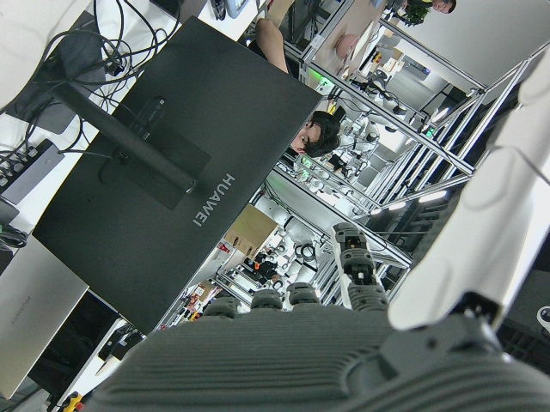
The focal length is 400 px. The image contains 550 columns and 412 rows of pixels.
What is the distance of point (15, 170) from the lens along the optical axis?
0.715m

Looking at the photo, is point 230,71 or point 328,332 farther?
point 230,71

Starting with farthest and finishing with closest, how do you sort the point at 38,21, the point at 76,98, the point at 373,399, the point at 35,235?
the point at 35,235
the point at 76,98
the point at 38,21
the point at 373,399

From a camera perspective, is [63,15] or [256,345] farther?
[63,15]

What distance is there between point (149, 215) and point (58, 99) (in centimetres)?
24.2

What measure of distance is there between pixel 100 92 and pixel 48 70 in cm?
14.3

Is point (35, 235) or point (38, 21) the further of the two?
point (35, 235)

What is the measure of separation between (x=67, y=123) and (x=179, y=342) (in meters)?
0.784

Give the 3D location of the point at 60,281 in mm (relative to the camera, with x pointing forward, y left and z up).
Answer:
(899, 487, -164)

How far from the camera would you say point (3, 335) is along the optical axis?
2.931ft

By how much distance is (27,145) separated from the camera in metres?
0.701

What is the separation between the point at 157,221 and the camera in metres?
0.717

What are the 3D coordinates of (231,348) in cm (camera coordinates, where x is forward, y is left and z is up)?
(8.8, 1.0, -3.1)

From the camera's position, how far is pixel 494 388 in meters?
0.066

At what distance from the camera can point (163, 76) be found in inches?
29.61

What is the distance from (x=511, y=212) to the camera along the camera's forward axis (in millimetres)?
77

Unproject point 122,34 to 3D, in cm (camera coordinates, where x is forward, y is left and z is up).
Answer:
(71.6, 27.7, 31.4)

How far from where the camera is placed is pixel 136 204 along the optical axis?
2.383 ft

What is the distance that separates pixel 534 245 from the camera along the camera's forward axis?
3.08 inches

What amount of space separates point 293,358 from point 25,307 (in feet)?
3.332

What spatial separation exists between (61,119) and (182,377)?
2.566 ft

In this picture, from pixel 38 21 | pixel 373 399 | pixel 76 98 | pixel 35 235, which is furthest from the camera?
pixel 35 235

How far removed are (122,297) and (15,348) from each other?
39.4 centimetres
